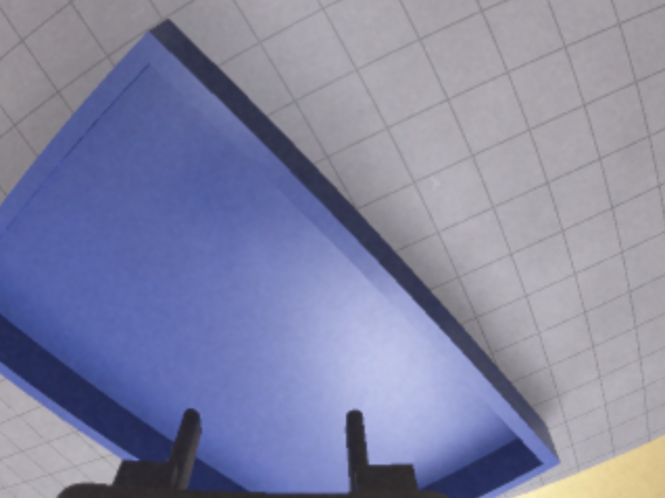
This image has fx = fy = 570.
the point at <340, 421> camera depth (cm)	24
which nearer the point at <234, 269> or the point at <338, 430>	point at <234, 269>
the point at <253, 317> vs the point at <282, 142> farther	point at <253, 317>
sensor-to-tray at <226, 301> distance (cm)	20
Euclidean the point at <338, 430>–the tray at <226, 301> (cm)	8
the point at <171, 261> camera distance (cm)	20
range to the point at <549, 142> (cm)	18
